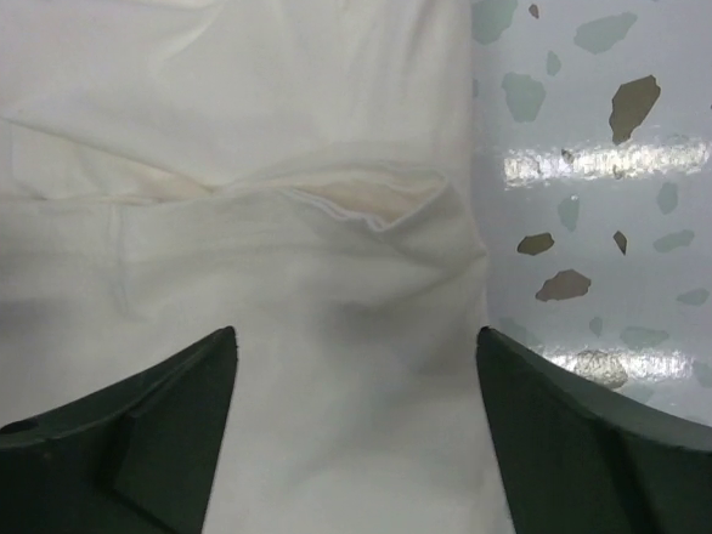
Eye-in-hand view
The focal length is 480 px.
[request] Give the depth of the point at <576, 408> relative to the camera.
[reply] The depth is 82 millimeters.
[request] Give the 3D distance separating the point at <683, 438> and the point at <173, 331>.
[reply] Looks like 215 millimeters.
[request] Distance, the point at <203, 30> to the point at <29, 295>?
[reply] Around 160 millimeters.
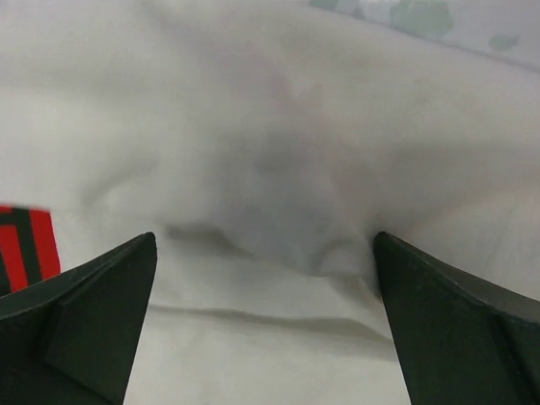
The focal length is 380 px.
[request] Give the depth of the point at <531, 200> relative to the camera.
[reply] The depth is 137 millimeters.
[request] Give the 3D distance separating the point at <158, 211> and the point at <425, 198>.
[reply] Looks like 105 millimeters.
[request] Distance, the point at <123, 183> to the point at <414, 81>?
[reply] Around 115 millimeters.
